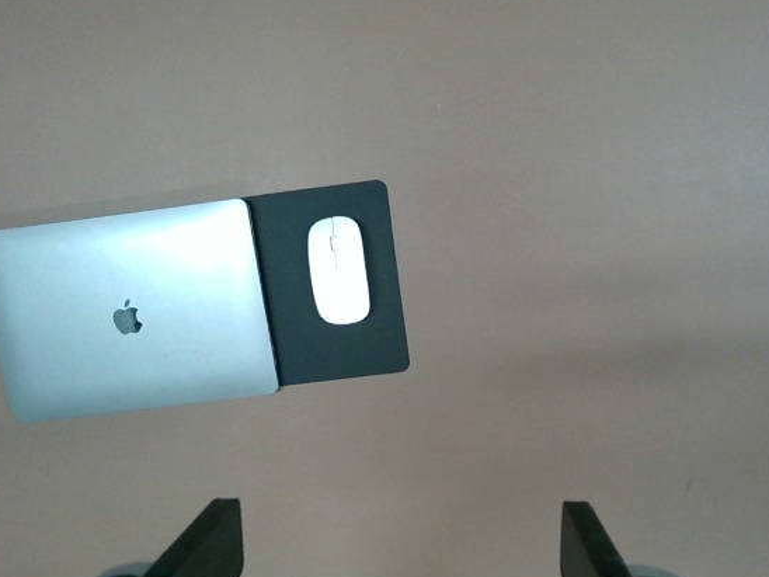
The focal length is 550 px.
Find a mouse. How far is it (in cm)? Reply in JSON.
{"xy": [338, 274], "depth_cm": 58.4}
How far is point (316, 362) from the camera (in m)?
0.605
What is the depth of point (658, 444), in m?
0.620
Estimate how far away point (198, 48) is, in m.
0.554
